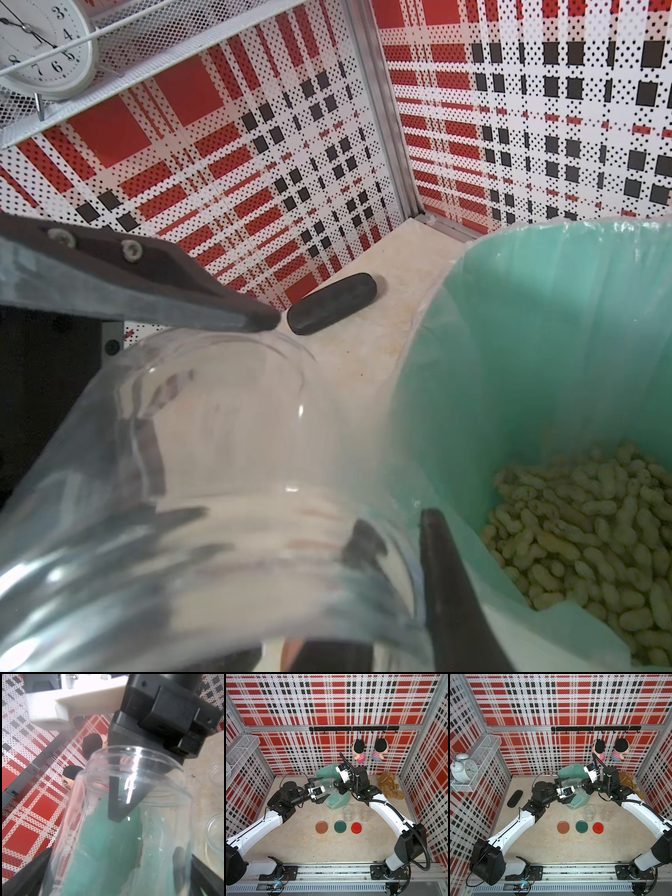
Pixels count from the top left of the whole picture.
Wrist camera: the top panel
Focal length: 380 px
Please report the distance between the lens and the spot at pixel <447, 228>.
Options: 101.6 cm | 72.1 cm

72.1 cm

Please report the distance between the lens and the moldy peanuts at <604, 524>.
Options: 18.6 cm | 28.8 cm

28.8 cm

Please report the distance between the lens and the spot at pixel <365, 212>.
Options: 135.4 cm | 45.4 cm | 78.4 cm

78.4 cm

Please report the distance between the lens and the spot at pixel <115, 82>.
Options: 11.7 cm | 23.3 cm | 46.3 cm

46.3 cm

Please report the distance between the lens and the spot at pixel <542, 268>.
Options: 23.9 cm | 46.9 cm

23.9 cm

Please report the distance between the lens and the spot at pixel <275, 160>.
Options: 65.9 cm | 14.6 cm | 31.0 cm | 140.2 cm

65.9 cm

